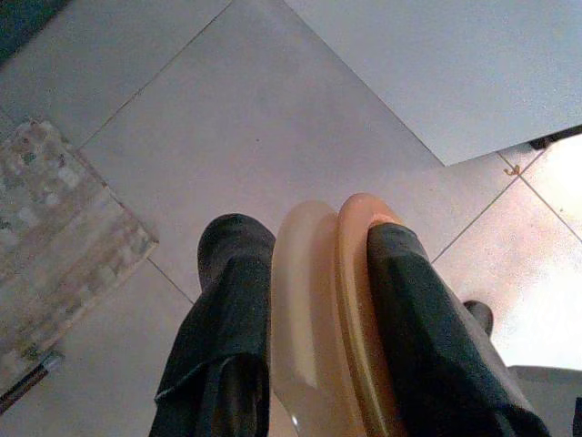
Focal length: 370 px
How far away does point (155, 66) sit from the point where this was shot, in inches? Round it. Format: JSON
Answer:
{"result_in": 25}
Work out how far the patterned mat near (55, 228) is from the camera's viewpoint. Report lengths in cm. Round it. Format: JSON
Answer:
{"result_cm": 64}
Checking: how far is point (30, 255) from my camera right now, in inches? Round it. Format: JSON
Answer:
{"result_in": 25}
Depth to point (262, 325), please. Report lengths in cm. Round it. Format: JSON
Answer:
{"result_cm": 6}
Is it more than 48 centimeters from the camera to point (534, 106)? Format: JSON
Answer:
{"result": false}
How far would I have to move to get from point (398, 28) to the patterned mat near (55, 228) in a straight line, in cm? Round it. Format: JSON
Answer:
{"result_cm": 63}
